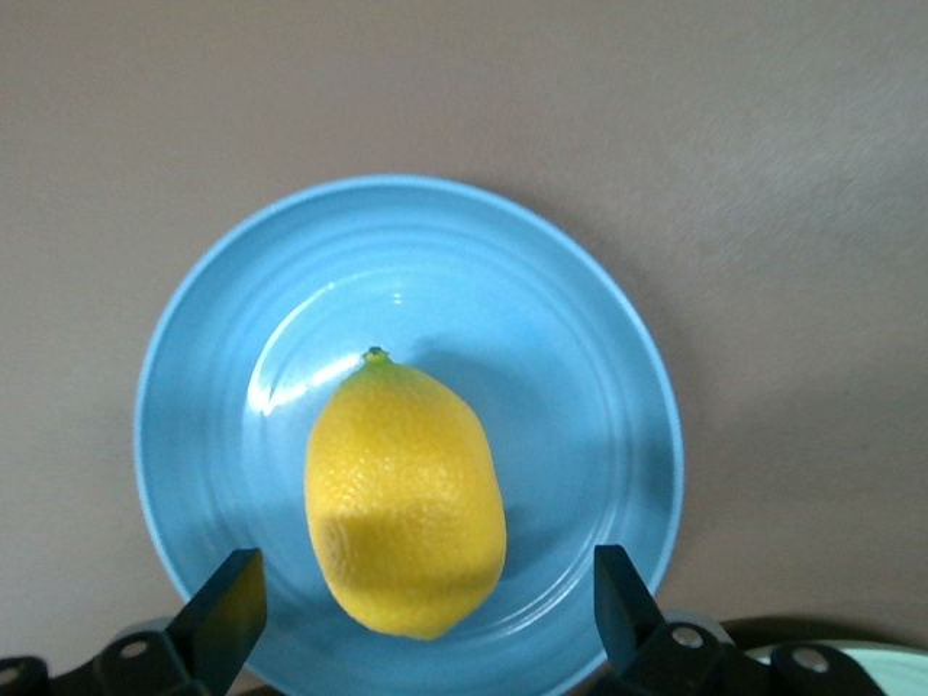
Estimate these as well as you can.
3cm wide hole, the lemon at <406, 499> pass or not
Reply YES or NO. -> NO
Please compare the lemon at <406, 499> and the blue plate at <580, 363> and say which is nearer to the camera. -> lemon
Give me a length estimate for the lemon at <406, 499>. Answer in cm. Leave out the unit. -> 8.7
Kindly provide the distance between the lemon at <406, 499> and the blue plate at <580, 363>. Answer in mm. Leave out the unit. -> 75
